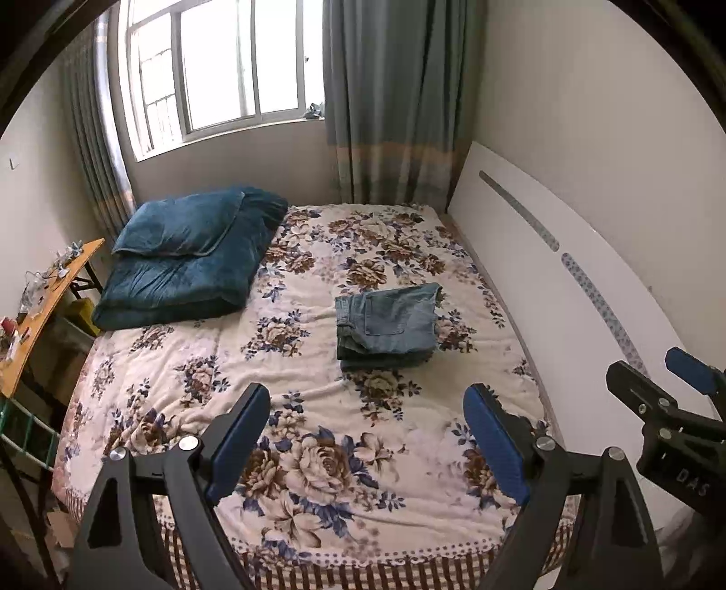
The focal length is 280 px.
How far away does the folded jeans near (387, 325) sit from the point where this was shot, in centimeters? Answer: 81.5 centimeters
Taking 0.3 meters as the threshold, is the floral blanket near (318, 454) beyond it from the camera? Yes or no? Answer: yes
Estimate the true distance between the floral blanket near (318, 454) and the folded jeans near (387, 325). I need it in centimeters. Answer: 41.3 centimeters
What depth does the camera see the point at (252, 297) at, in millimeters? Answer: 1037 millimeters
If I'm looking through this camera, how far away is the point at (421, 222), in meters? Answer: 1.437 meters
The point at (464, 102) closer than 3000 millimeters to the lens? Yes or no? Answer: yes
